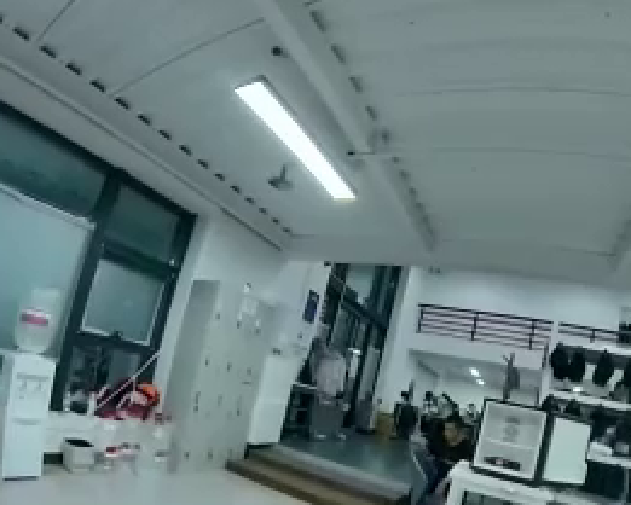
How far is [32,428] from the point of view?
1971 mm

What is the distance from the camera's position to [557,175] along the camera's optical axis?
2275mm

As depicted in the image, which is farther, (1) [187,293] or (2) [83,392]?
(1) [187,293]

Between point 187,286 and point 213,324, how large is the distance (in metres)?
0.592

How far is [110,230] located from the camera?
328.7 cm

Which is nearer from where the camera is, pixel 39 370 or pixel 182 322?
pixel 39 370

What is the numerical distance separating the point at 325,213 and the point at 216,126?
4.702 ft

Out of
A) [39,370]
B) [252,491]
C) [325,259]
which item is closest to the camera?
[39,370]

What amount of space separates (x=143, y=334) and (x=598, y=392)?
159.24 inches

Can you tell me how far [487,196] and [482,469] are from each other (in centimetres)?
209.3

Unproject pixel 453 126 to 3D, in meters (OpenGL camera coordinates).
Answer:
(0.843, 0.836, -2.302)

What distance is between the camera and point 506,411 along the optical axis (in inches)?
73.96

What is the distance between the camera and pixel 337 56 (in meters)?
2.092

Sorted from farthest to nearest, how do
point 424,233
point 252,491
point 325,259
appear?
point 325,259, point 424,233, point 252,491

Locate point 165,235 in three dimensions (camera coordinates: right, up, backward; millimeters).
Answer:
(-1527, 220, -3787)

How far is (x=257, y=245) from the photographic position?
14.416ft

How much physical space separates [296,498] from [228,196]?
302.1cm

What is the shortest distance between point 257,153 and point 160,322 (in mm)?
1881

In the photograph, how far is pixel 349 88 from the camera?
221.7cm

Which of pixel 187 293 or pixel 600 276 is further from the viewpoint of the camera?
pixel 187 293

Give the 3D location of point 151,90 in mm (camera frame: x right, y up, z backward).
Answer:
(-1201, 1238, -2717)

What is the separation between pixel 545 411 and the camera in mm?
1697

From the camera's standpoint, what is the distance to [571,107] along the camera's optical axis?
1782mm
